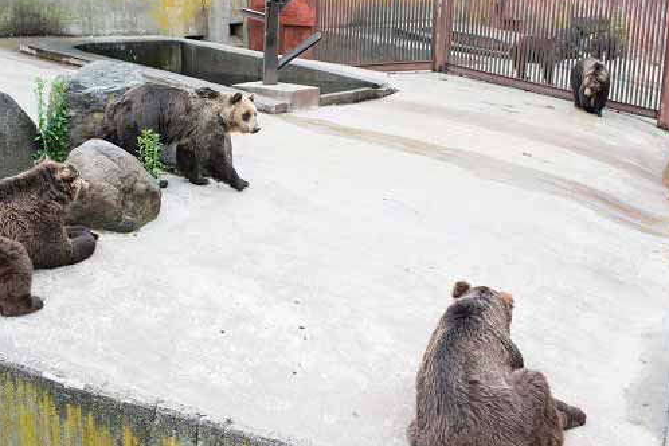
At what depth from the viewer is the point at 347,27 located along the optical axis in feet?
51.4

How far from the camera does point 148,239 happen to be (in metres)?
6.31

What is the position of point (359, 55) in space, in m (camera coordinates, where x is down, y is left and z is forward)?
(-2.81, -0.42, 15.75)

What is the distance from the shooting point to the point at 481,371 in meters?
4.12

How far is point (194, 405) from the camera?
14.4 ft

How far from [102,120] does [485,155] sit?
4.11m

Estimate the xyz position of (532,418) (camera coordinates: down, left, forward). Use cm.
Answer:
(84, -86, 403)

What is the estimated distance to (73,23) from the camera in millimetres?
14166

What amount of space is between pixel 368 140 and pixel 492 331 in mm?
5453

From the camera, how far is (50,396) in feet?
14.3

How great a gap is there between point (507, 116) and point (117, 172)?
7.00 metres

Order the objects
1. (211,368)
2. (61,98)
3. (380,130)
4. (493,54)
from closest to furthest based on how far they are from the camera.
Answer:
(211,368) → (61,98) → (380,130) → (493,54)

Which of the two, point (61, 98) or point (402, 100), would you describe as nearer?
point (61, 98)

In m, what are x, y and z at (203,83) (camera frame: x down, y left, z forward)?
(-1.56, 1.46, 10.50)

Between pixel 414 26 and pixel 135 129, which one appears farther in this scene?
pixel 414 26

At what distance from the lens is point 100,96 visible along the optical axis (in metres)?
7.55

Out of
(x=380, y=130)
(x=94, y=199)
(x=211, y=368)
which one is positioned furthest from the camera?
(x=380, y=130)

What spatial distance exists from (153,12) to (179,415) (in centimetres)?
1250

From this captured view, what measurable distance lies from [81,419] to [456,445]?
173cm

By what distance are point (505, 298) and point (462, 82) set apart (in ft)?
33.5

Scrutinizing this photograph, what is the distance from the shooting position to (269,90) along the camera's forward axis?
10.7m

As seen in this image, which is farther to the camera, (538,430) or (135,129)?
(135,129)

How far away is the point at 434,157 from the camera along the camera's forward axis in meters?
9.33
